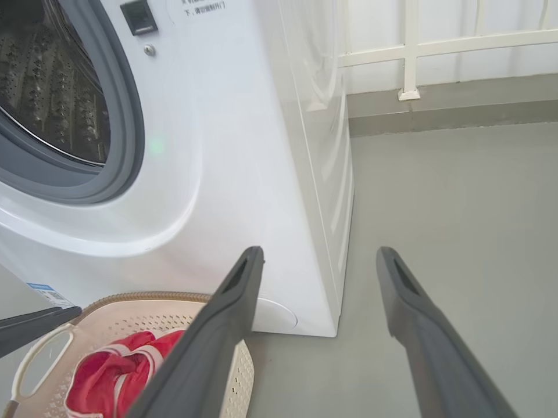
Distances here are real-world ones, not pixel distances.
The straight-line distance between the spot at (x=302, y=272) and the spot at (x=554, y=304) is 44 cm.
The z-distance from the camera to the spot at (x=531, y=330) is 39 cm.
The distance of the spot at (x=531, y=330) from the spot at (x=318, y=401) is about 35 cm.
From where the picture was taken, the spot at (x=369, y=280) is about 54 cm away.
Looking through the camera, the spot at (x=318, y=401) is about 40 cm away.
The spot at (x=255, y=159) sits 27 cm from the camera.
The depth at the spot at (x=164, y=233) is 39 cm.
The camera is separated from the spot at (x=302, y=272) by 35 cm.
